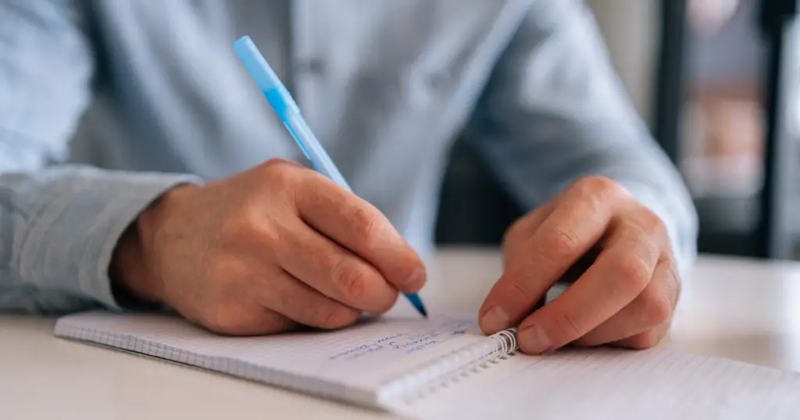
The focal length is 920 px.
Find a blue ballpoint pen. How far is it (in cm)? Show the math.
Location: (294, 120)
Edge pixels: (238, 40), (426, 317)
Size in pixels = √((426 - 238)² + (317 - 40)²) = 335 px
Physical size ≈ 13.5 cm
Distance = focal length × physical size / size in pixels = 920 × 13.5 / 335 = 37.1 cm
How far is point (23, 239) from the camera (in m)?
0.39
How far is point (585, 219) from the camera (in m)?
0.35
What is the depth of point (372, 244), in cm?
34.1
